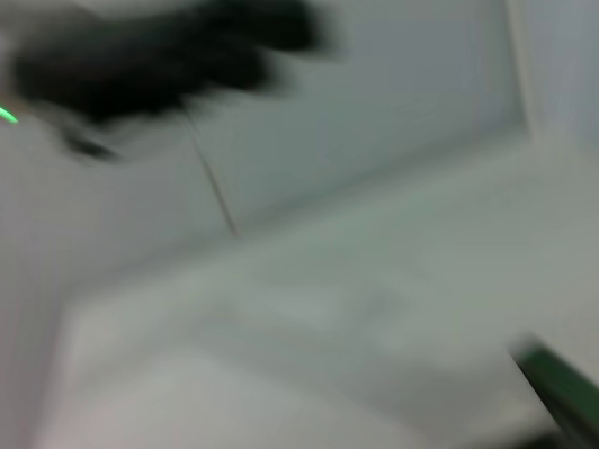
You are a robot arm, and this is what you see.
Range to pixel x=504, y=126? I need it in cm.

88.6

How far apart are pixel x=428, y=92 and pixel x=372, y=212 in real space, point to point? I need it in cm.

20.6

what is distance of pixel x=372, y=212 to the camera
I need it in cm.

75.6

what is distance between pixel x=504, y=126 and pixel x=325, y=180
I need it in cm.

24.7

What distance is there between pixel x=246, y=227 and pixel x=430, y=284? I need it in cm.

30.2

